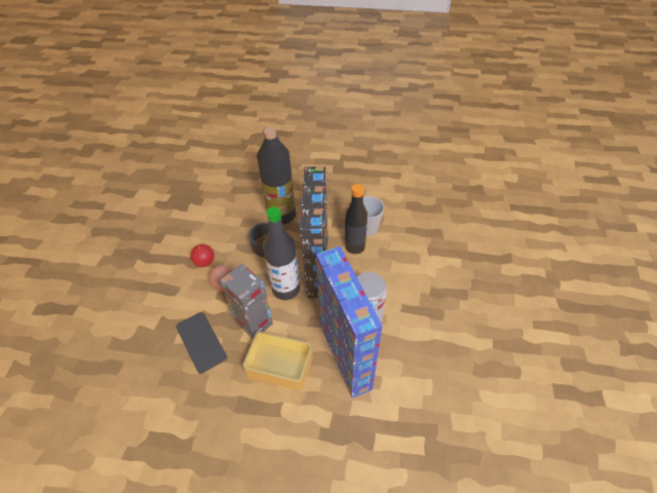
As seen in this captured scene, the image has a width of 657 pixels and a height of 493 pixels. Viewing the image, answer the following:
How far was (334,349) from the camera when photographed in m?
1.053

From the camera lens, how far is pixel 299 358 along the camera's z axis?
1.087 metres

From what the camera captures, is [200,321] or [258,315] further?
[200,321]

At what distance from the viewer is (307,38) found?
2070 mm

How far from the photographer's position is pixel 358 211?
3.811 feet

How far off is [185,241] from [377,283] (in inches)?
23.92

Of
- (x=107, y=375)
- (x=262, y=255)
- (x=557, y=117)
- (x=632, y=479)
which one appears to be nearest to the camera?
(x=632, y=479)

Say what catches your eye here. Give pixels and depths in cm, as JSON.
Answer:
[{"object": "box", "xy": [313, 224], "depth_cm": 98.7}, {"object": "ball", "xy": [218, 275], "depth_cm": 117.0}, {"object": "bottle", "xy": [280, 258], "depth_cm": 105.2}]

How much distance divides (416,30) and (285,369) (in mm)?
1730

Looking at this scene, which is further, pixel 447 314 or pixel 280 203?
pixel 280 203

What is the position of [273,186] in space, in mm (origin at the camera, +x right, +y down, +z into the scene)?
(-150, -165, 1238)

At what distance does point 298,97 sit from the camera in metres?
1.779

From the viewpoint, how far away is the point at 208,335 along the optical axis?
112.5 centimetres

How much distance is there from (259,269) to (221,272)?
0.121 meters

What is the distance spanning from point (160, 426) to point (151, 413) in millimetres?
40

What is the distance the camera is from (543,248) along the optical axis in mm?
1288

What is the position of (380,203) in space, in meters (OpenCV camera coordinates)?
(0.148, -0.122, 1.291)

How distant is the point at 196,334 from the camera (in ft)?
3.699
